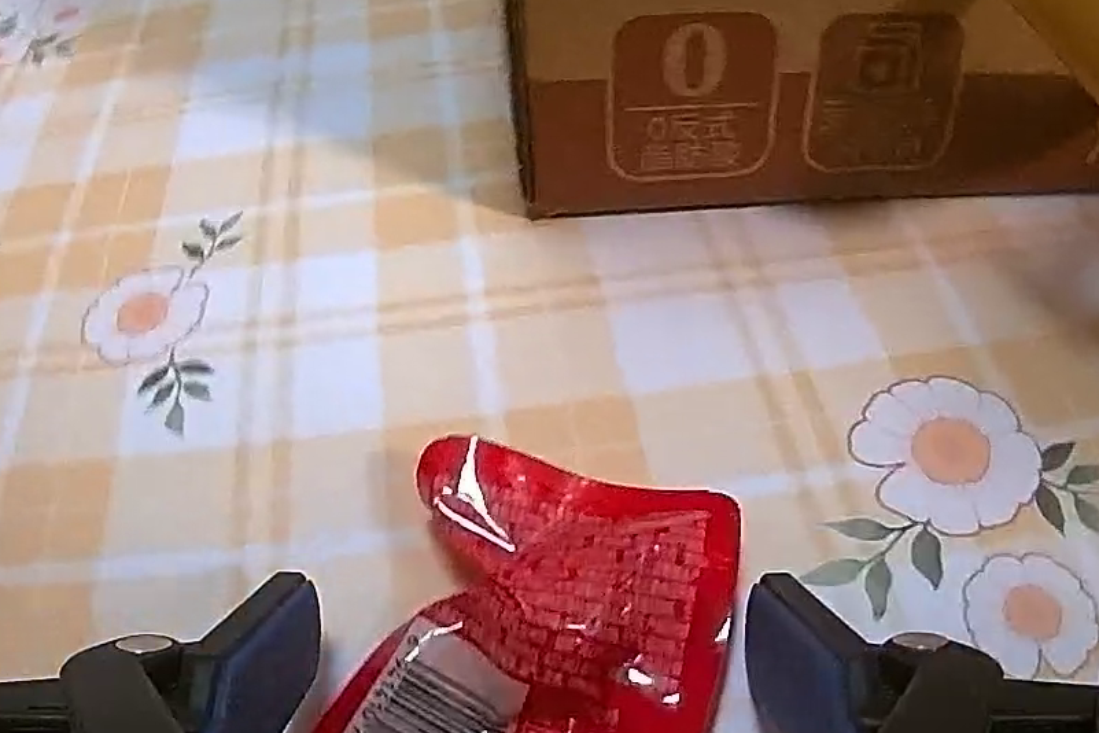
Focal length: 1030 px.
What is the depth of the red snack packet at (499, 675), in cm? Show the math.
True size ≈ 5.0 cm
Endpoints: (378, 647), (709, 724)
Apparent size = sqrt((709 - 378)^2 + (724 - 647)^2) = 340 px
Depth = focal length * true size / apparent size = 1030 * 5.0 / 340 = 15.1 cm
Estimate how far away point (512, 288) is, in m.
0.23
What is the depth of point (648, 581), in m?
0.15
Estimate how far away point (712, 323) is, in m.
0.22
